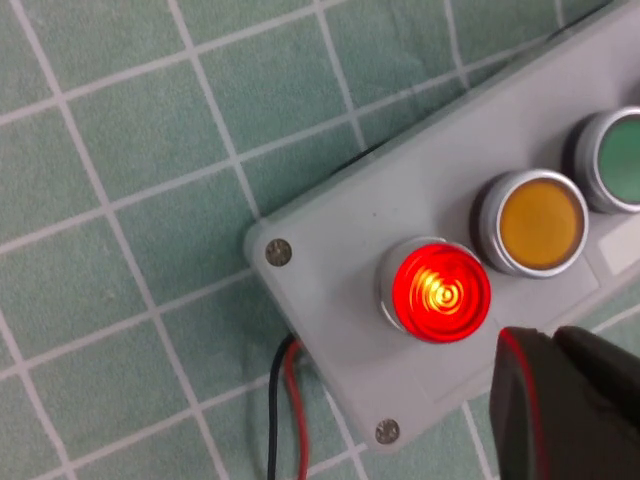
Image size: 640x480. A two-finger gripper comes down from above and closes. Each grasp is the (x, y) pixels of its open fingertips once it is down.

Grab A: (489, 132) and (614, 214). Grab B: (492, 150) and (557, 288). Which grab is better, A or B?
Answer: B

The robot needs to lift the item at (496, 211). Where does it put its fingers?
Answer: [[496, 115], [552, 325]]

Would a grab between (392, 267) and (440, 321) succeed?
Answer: No

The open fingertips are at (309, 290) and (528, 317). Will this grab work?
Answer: Yes

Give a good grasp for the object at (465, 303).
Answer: [[337, 361], [510, 227]]

